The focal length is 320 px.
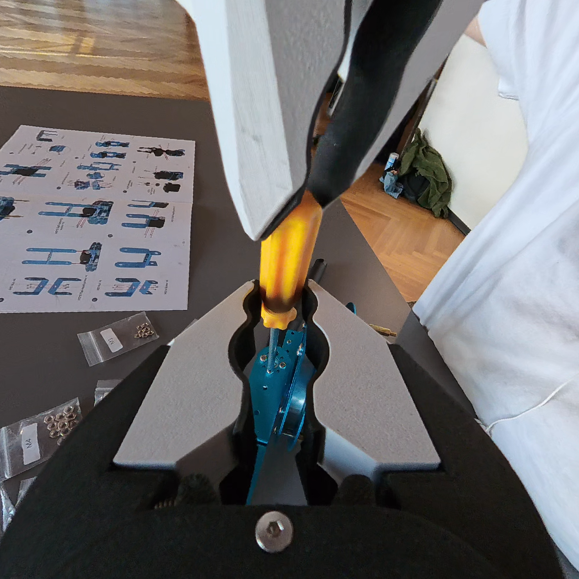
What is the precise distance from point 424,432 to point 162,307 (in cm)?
31.8

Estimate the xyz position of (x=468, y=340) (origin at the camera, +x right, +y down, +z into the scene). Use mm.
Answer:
(176, 53, 310)

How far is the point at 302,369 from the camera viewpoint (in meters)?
0.21

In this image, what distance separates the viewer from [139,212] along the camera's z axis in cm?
42.4

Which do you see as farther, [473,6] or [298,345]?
[298,345]

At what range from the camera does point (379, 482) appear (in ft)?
0.20

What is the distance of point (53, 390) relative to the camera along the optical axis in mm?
258

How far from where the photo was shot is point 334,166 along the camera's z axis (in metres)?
0.09

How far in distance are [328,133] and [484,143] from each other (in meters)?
3.00

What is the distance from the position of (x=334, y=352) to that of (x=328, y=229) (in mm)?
417

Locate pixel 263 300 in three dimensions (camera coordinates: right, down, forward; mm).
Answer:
(-11, 5, 130)

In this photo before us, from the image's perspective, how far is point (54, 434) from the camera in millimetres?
234

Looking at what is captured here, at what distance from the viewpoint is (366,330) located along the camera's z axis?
0.330 feet

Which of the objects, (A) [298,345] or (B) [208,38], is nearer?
(B) [208,38]

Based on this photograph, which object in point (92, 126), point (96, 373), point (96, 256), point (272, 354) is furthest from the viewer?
point (92, 126)

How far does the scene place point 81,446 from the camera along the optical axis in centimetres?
6.4

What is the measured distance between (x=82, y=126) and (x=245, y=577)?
737 mm

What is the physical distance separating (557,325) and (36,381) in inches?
16.61

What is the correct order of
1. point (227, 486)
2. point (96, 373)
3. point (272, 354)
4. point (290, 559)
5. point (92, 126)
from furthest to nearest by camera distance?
point (92, 126) > point (96, 373) > point (227, 486) > point (272, 354) > point (290, 559)

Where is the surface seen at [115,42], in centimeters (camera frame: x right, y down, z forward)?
(-252.3, -353.4, 481.3)

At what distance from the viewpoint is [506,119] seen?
2341mm
